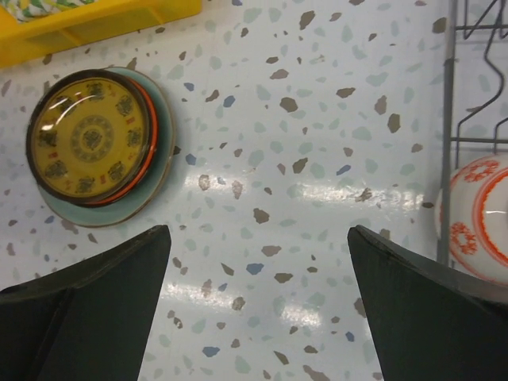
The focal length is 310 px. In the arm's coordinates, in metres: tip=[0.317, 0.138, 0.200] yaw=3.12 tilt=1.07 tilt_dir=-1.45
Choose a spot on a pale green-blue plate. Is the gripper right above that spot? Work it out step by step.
Pale green-blue plate: at (121, 210)
Spot straight below the gripper: (303, 242)
Error right in the image ≈ -0.203 m
Error up in the image ≈ 0.037 m
Image right, in the arm's axes = (cos(yaw), sin(yaw)) = (cos(3.12), sin(3.12)) = (-1.000, 0.022)
Image up, in the arm's axes = (-sin(yaw), cos(yaw)) = (-0.022, -1.000)
Move = error right × image right + error up × image up = -0.203 × (-1.000, 0.022) + 0.037 × (-0.022, -1.000) = (0.202, -0.041) m
New position = tip + move = (0.317, 0.138) + (0.202, -0.041) = (0.519, 0.097) m
Distance to move = √(0.202² + (-0.041)²) = 0.206 m
Lined up (within 0.02 m)? 0.206 ≥ 0.02, so no
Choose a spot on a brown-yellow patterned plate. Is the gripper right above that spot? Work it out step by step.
Brown-yellow patterned plate: at (89, 135)
Spot straight below the gripper: (303, 242)
Error right in the image ≈ -0.235 m
Error up in the image ≈ 0.121 m
Image right, in the arm's axes = (cos(yaw), sin(yaw)) = (cos(3.12), sin(3.12)) = (-1.000, 0.022)
Image up, in the arm's axes = (-sin(yaw), cos(yaw)) = (-0.022, -1.000)
Move = error right × image right + error up × image up = -0.235 × (-1.000, 0.022) + 0.121 × (-0.022, -1.000) = (0.232, -0.126) m
New position = tip + move = (0.317, 0.138) + (0.232, -0.126) = (0.549, 0.012) m
Distance to move = √(0.232² + (-0.126)²) = 0.264 m
Lined up (within 0.02 m)? 0.264 ≥ 0.02, so no
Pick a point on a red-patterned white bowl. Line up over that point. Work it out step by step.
Red-patterned white bowl: at (479, 205)
Spot straight below the gripper: (303, 242)
Error right in the image ≈ 0.141 m
Error up in the image ≈ 0.023 m
Image right, in the arm's axes = (cos(yaw), sin(yaw)) = (cos(3.12), sin(3.12)) = (-1.000, 0.022)
Image up, in the arm's axes = (-sin(yaw), cos(yaw)) = (-0.022, -1.000)
Move = error right × image right + error up × image up = 0.141 × (-1.000, 0.022) + 0.023 × (-0.022, -1.000) = (-0.142, -0.020) m
New position = tip + move = (0.317, 0.138) + (-0.142, -0.020) = (0.175, 0.118) m
Distance to move = √((-0.142)² + (-0.020)²) = 0.143 m
Lined up to begin with (within 0.02 m)? 0.143 ≥ 0.02, so no
